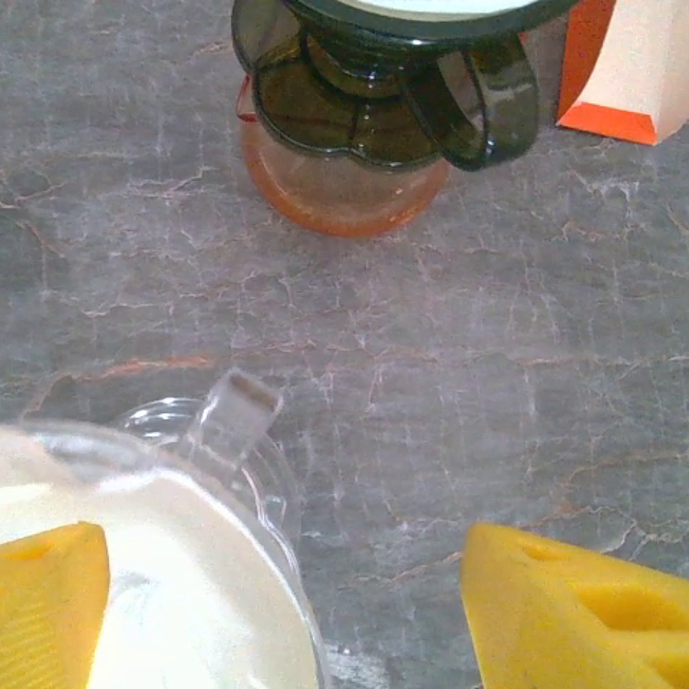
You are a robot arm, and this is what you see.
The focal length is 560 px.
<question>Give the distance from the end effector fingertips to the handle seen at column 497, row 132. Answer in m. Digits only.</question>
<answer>0.101</answer>
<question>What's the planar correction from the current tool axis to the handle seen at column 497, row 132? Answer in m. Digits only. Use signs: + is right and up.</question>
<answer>[0.048, 0.059]</answer>
